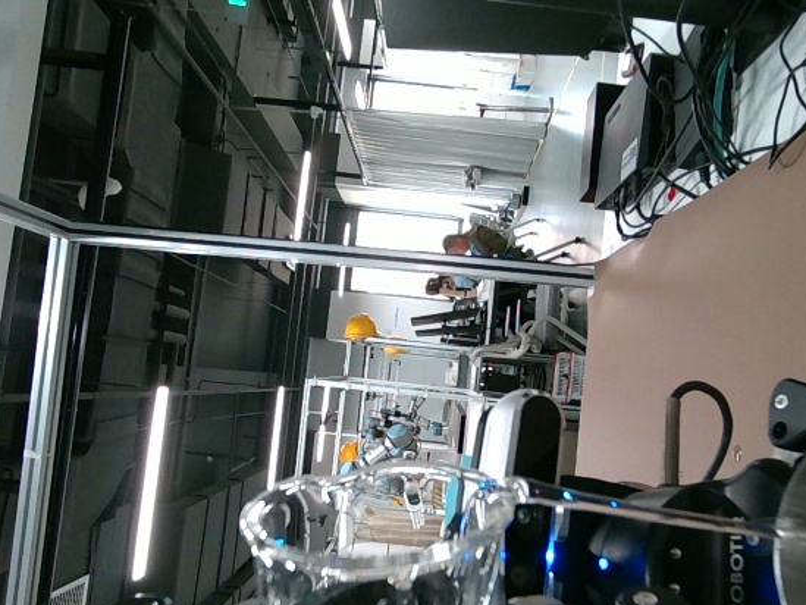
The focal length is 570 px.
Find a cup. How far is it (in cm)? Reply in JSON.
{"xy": [379, 561], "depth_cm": 9.4}
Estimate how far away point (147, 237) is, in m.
1.189
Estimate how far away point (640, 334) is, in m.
0.921
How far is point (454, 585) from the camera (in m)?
0.100
